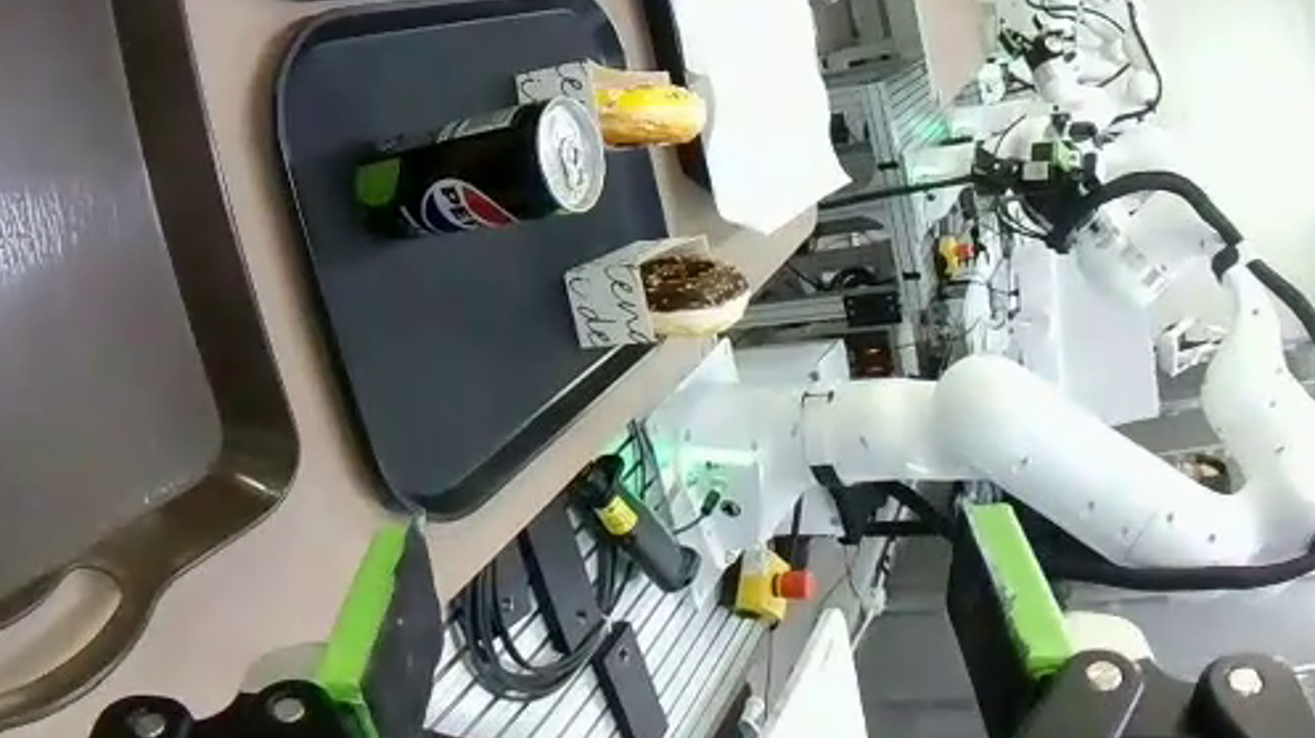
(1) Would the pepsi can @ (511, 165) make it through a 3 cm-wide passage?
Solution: Nope.
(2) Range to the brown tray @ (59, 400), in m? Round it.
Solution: 0.29 m.
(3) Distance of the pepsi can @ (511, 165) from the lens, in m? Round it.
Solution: 0.40 m.
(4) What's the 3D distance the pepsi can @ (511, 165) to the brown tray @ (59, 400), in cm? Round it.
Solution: 21 cm.
